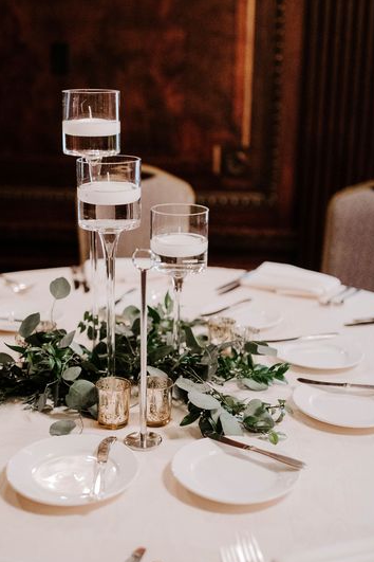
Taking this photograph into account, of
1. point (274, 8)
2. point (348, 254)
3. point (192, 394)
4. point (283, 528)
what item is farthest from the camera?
point (274, 8)

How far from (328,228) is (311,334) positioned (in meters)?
0.91

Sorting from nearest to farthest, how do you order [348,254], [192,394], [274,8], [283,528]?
[283,528] → [192,394] → [348,254] → [274,8]

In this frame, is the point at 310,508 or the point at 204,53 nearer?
the point at 310,508

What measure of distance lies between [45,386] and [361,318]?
89 centimetres

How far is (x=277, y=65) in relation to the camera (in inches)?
137

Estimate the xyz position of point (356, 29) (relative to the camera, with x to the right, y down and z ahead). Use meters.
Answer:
(0.81, -1.20, 3.42)

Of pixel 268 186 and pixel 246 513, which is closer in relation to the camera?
pixel 246 513

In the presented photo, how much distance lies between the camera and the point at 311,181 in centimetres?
360

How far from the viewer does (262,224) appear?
12.1 ft

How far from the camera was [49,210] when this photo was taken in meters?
3.71

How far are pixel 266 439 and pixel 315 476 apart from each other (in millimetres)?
125

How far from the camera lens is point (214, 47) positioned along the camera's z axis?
11.4 feet

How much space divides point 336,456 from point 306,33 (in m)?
2.77

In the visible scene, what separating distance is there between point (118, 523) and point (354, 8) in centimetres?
306

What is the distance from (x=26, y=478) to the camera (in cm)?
102

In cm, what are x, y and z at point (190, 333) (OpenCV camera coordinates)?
(1, 10, 139)

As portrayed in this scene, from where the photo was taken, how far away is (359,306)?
74.4 inches

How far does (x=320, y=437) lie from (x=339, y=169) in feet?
8.40

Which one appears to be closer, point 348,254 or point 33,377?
point 33,377

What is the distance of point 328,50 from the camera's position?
136 inches

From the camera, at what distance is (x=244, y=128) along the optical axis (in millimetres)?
3576

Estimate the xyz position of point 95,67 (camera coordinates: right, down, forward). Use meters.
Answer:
(-0.46, -1.06, 3.52)
